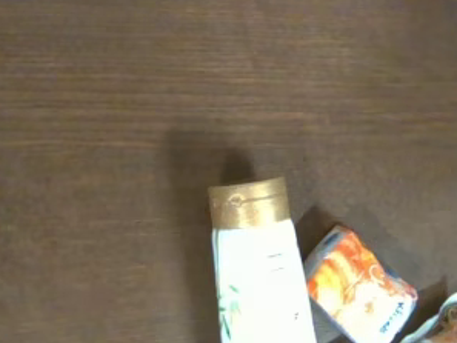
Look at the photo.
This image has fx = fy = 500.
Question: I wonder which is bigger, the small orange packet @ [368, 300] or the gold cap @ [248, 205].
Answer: small orange packet

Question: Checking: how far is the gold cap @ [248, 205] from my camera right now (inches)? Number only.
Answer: 11.3

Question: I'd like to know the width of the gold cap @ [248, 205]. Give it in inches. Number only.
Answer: 1.0

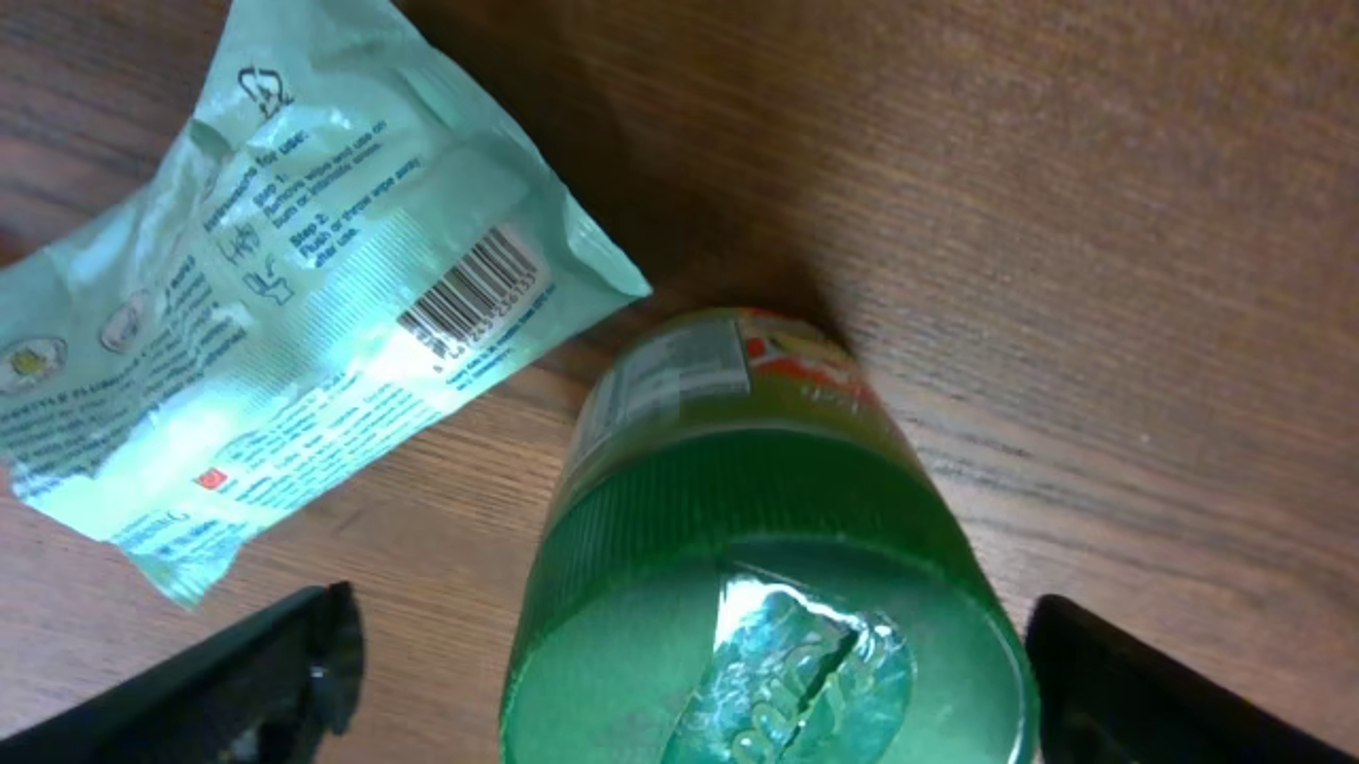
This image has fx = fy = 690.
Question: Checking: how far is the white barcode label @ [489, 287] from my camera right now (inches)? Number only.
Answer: 4.7

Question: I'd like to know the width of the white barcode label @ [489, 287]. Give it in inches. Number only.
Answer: 0.5

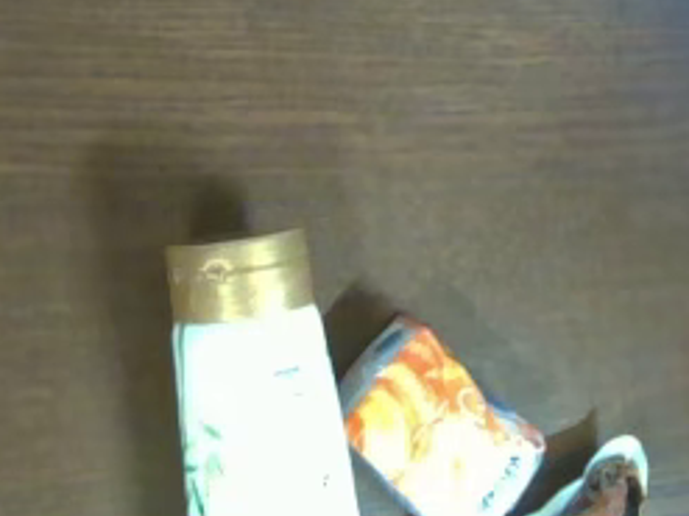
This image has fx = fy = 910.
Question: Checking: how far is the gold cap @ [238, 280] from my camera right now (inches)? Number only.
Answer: 11.3

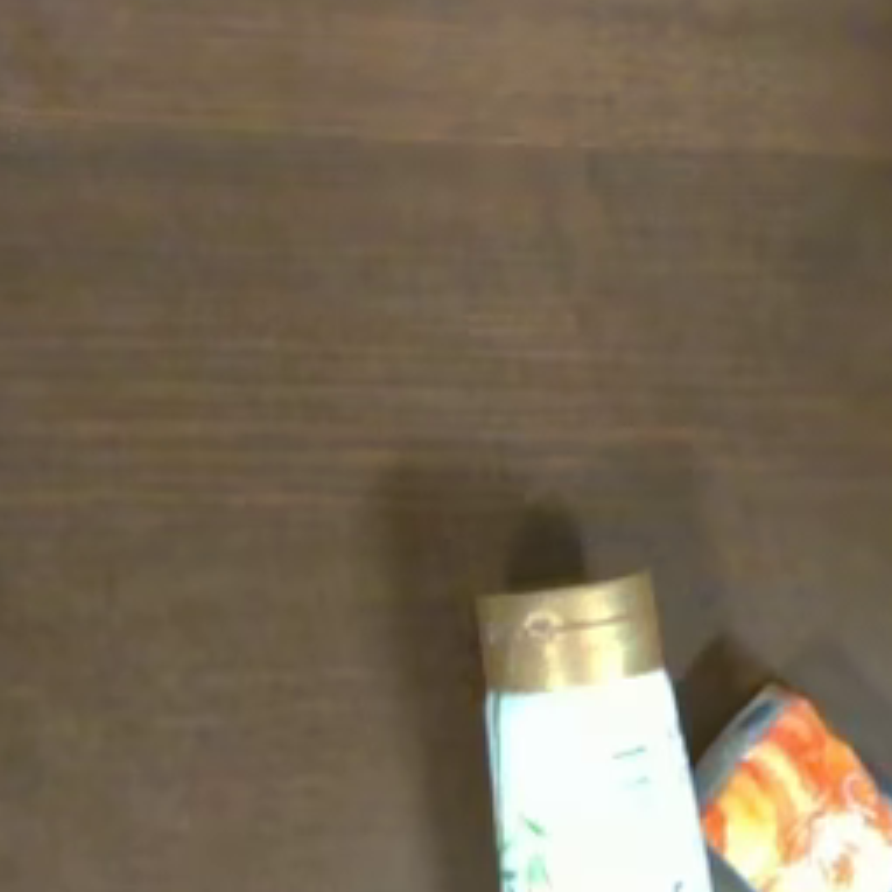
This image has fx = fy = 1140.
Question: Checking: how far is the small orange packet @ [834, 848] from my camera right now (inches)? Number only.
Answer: 12.8

